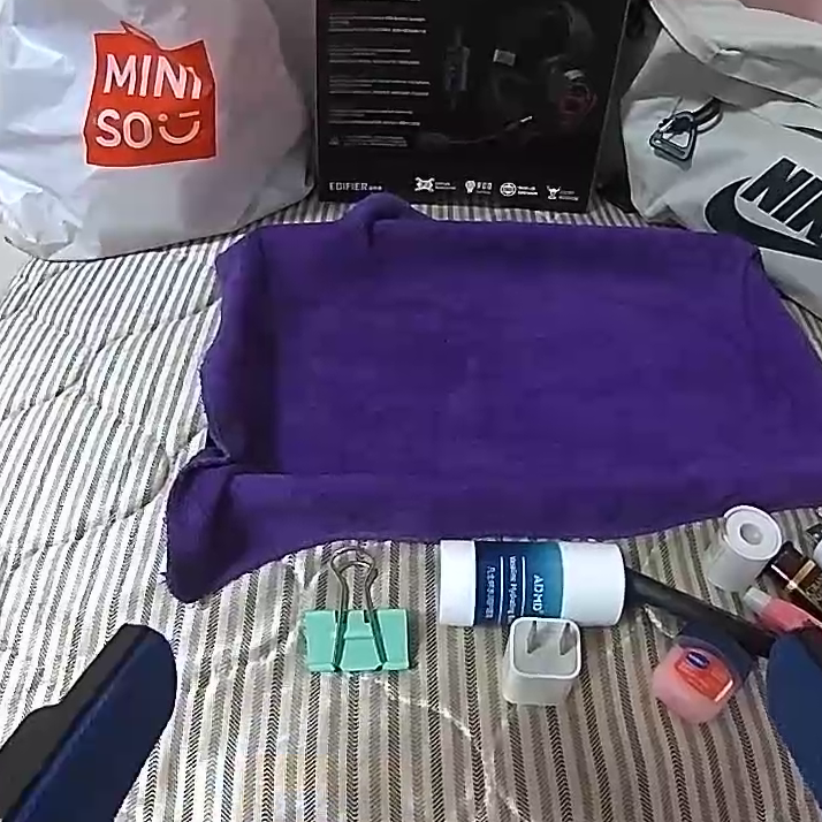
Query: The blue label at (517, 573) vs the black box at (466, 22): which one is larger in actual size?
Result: black box
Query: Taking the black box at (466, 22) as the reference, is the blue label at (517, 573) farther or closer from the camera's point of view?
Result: closer
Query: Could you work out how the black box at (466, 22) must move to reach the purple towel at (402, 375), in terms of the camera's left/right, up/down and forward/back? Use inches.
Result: 1 left; 9 down; 1 back
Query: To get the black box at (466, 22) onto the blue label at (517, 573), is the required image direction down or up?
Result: down
